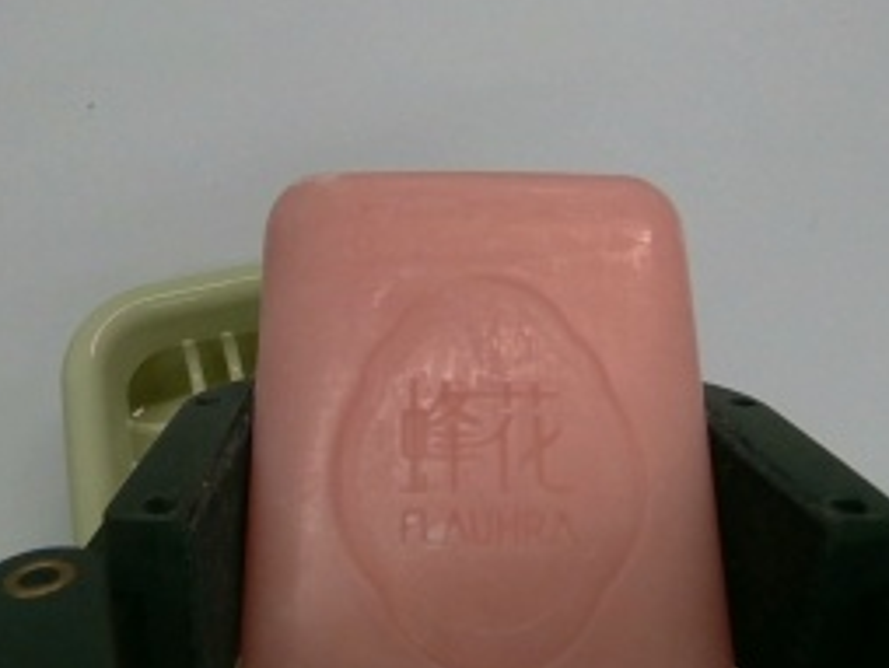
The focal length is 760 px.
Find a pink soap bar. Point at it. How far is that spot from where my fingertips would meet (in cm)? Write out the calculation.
Where the fingertips would meet: at (450, 442), depth: about 11.4 cm
Pink soap bar: at (484, 638), depth: about 6.7 cm
Forward = object depth - fingertip depth = 6.7 - 11.4 = -4.7 cm
Right of the fingertips: about -0.1 cm
Down from the fingertips: about 1.4 cm
Distance = sqrt(forward^2 + right^2 + down^2) = sqrt((-4.7)^2 + (-0.1)^2 + 1.4^2) = 4.9 cm
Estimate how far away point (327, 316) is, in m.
0.076
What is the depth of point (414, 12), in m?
0.245
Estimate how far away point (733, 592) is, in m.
0.077
